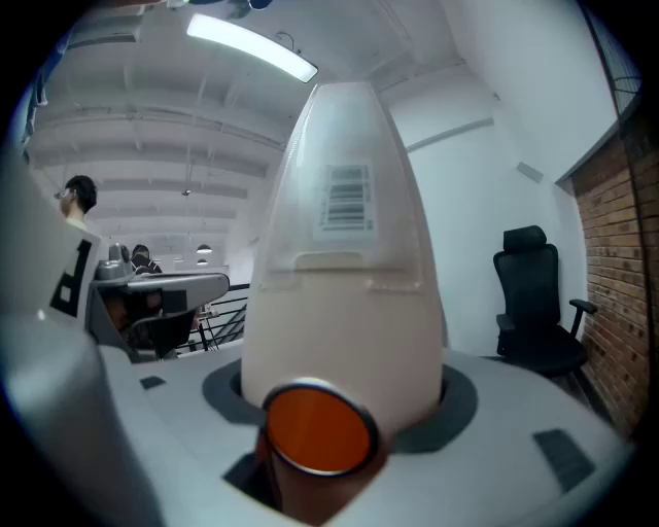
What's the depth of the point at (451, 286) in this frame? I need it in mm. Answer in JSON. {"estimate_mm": 1169}
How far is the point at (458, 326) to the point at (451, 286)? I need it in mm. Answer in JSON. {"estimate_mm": 377}
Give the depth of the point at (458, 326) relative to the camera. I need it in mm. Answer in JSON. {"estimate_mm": 1107}
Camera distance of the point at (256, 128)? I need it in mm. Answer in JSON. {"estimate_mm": 2013}
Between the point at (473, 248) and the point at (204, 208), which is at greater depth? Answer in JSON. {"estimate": "point at (204, 208)"}
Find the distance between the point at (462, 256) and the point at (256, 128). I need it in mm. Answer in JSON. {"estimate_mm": 3403}
